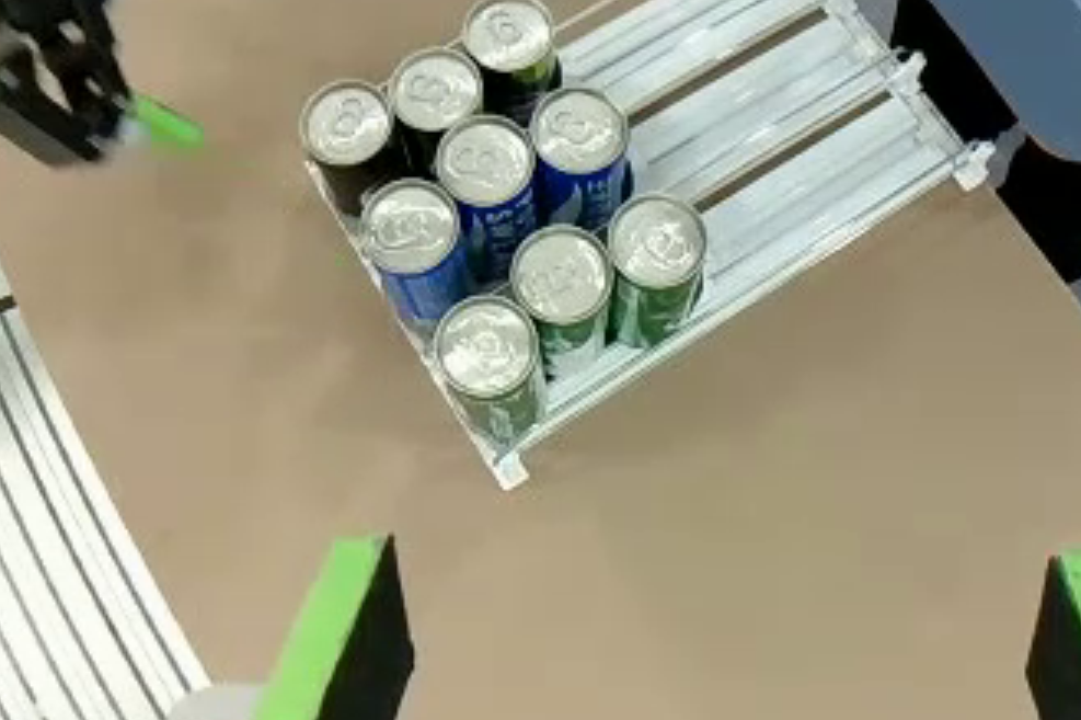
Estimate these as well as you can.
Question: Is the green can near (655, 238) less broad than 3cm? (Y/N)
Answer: N

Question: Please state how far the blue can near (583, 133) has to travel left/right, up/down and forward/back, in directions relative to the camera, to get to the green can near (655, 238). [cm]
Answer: right 3.9cm, then down 5.5cm, then back 1.5cm

